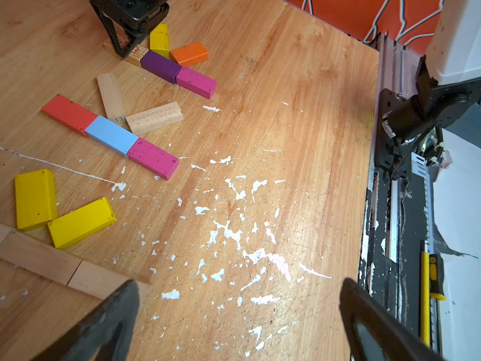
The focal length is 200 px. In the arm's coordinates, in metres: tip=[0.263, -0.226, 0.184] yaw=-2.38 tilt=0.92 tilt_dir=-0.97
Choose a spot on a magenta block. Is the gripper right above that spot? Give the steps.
Magenta block: at (196, 82)
Where the gripper would land: (211, 279)
Error right in the picture ~ -0.041 m
Error up in the picture ~ 0.273 m
Picture right, in the arm's axes = (cos(yaw), sin(yaw)) = (cos(-2.38), sin(-2.38)) = (-0.724, -0.690)
Picture up, in the arm's axes = (-sin(yaw), cos(yaw)) = (0.690, -0.724)
Move = error right * picture right + error up * picture up = -0.041 * (-0.724, -0.690) + 0.273 * (0.690, -0.724) = (0.218, -0.169) m
New position = tip + move = (0.263, -0.226) + (0.218, -0.169) = (0.481, -0.395) m
Distance to move = sqrt(0.218**2 + (-0.169)**2) = 0.276 m
Lined up (within 0.02 m)? 0.276 >= 0.02, so no
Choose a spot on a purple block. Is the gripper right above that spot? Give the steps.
Purple block: at (160, 66)
Where the gripper would land: (211, 279)
Error right in the picture ~ -0.100 m
Error up in the picture ~ 0.293 m
Picture right, in the arm's axes = (cos(yaw), sin(yaw)) = (cos(-2.38), sin(-2.38)) = (-0.724, -0.690)
Picture up, in the arm's axes = (-sin(yaw), cos(yaw)) = (0.690, -0.724)
Move = error right * picture right + error up * picture up = -0.100 * (-0.724, -0.690) + 0.293 * (0.690, -0.724) = (0.275, -0.143) m
New position = tip + move = (0.263, -0.226) + (0.275, -0.143) = (0.538, -0.369) m
Distance to move = sqrt(0.275**2 + (-0.143)**2) = 0.310 m
Lined up (within 0.02 m)? 0.310 >= 0.02, so no
